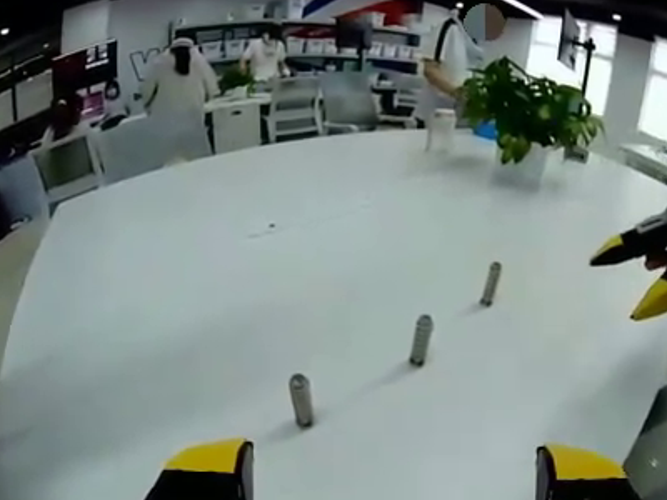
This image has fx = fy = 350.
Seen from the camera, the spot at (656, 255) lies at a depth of 24.6 cm.
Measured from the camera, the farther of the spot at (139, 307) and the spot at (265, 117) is the spot at (265, 117).
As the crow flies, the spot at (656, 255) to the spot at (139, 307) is 61.1 cm.
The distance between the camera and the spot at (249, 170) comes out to 90.3 cm.
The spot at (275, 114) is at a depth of 296.3 cm.
